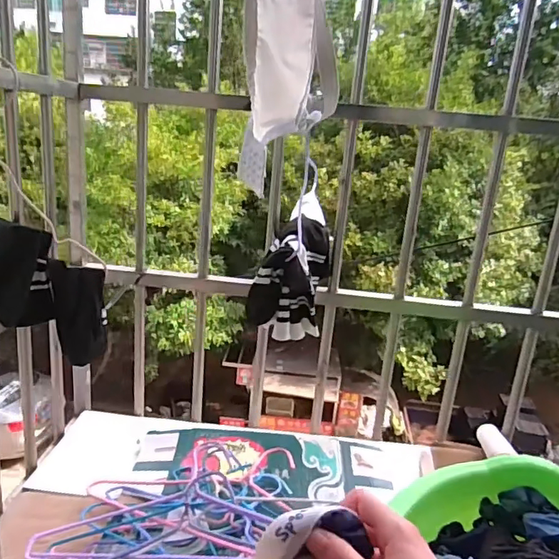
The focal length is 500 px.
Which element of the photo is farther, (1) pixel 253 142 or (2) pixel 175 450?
(2) pixel 175 450

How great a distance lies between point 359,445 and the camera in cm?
91.3

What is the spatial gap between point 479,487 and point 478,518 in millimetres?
35

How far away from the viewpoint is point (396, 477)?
84.8 centimetres

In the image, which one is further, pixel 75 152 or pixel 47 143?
pixel 75 152

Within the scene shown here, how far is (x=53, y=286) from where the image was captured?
689 mm

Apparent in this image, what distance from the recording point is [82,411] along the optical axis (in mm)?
965

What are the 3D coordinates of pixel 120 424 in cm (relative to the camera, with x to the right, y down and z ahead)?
(-29.8, 27.1, 93.2)

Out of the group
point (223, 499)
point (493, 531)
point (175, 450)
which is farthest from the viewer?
point (175, 450)

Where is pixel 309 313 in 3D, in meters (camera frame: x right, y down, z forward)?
(0.045, 0.053, 0.798)

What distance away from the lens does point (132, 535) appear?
68.4cm

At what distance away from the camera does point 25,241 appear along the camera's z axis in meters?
0.643

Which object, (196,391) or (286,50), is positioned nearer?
(286,50)

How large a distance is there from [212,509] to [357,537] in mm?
426

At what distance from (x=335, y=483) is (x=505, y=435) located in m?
0.341

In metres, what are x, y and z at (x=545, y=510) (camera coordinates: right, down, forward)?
(0.308, 0.269, 0.605)

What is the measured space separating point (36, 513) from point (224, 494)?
0.284 meters

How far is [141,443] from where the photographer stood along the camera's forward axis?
0.887m

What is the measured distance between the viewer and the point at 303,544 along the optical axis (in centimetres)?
32.8

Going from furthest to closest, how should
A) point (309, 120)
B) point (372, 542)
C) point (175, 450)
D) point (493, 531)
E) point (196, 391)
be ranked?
point (196, 391) > point (175, 450) > point (493, 531) > point (309, 120) > point (372, 542)

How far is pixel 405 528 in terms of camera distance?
0.323 metres

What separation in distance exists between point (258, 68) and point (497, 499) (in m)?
0.574

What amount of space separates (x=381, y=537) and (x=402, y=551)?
2.0 cm
